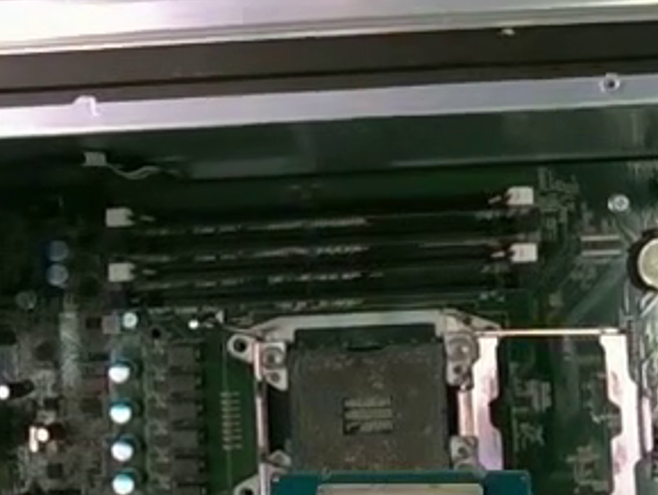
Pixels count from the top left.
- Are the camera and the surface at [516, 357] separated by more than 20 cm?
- Yep
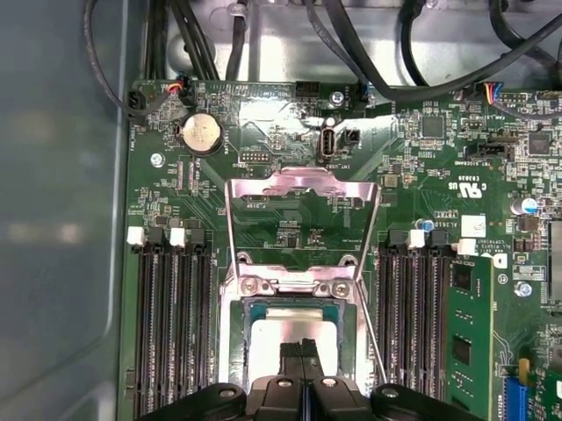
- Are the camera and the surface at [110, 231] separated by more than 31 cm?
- Nope
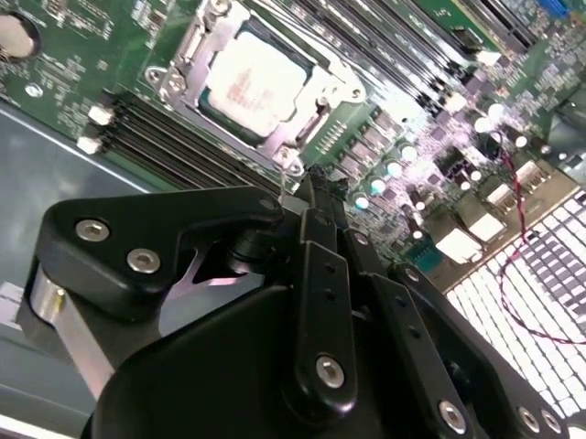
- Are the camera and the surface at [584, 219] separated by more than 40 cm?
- Nope
